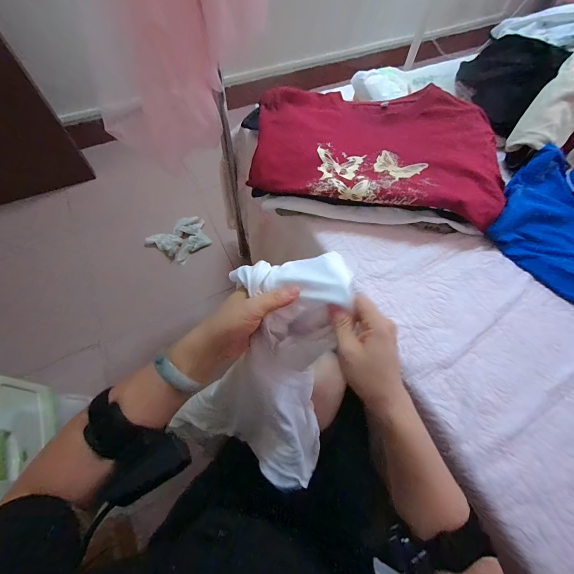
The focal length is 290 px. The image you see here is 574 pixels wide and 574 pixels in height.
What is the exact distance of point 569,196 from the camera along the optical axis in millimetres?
523

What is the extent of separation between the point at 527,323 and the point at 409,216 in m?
0.240

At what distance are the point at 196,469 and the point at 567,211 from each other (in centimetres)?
77.2

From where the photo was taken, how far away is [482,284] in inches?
18.29

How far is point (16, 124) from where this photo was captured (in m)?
1.008

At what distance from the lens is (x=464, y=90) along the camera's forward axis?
64.5 cm

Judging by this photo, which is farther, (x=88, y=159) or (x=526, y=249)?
(x=88, y=159)

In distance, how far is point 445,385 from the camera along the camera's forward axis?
0.391 metres

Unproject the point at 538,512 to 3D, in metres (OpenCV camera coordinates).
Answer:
(0.288, 0.258, 0.335)

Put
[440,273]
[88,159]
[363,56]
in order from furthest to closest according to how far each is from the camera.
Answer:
[363,56] > [88,159] > [440,273]

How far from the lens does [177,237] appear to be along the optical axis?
1.135m

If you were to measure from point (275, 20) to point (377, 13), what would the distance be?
0.497 metres

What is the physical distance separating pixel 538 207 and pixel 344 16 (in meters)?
1.545

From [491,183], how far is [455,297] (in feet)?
0.705

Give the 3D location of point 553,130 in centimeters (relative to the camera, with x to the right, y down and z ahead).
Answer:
(49.3, -28.9, 52.9)

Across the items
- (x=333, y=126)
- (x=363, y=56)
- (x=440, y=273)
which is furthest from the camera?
(x=363, y=56)

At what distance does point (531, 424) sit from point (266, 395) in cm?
34.5

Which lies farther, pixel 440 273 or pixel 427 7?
pixel 427 7

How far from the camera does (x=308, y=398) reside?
1.304 ft

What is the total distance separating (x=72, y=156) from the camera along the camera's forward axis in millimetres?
1276

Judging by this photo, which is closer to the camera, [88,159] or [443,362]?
[443,362]

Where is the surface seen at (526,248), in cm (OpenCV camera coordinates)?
(40.3, -6.5, 48.4)

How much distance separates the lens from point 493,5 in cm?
181.8
